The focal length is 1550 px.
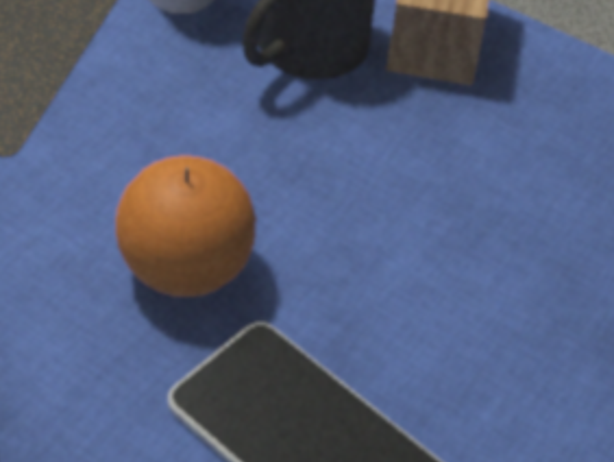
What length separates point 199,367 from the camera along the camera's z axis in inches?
32.62

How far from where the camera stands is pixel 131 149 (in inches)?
37.00

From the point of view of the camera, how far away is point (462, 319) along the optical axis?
87.2cm

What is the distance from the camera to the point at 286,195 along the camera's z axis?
0.924m

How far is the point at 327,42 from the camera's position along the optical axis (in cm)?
96.7

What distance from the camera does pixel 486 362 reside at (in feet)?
2.802
